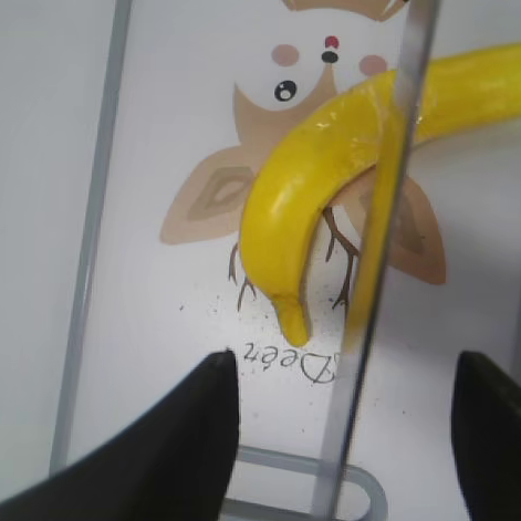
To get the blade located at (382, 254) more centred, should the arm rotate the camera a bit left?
no
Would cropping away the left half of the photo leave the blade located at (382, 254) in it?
yes
